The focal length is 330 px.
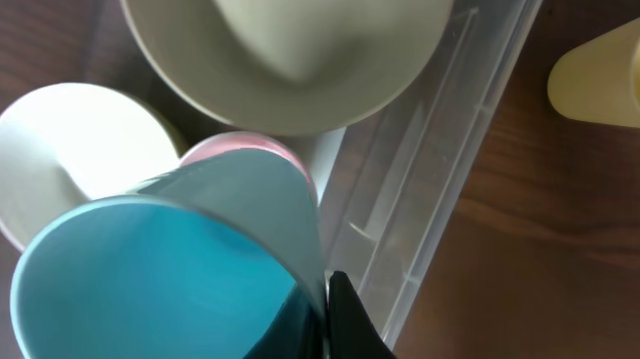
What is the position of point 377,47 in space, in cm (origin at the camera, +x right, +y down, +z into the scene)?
(3.9, -8.8, 22.2)

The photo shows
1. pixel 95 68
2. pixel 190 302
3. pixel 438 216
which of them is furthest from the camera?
pixel 95 68

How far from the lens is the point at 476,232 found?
28.8 cm

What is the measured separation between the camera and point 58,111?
0.207 meters

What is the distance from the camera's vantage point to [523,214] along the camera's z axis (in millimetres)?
287

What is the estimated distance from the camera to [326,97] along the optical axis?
0.711 feet

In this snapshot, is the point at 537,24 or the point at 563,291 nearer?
the point at 537,24

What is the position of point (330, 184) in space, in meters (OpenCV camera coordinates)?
(0.009, 0.004, 0.276)

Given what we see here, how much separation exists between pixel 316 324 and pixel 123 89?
0.866 ft

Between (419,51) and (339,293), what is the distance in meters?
0.148

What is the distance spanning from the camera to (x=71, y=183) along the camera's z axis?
9.66 inches

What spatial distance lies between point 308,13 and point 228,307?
0.651 ft

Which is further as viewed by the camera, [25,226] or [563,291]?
[563,291]

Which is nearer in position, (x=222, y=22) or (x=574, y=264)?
(x=222, y=22)

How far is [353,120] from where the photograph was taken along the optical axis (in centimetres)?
17.3

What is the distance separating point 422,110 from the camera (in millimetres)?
273

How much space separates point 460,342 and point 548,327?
0.082 m

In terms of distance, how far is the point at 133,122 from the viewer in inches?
8.42

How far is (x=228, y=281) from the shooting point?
14.4cm

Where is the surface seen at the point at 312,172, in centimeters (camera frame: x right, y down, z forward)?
(-0.6, -0.5, 27.0)

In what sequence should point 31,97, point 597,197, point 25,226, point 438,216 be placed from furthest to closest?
point 597,197
point 25,226
point 31,97
point 438,216

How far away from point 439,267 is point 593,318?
15.5cm

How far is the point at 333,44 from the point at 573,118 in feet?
0.664
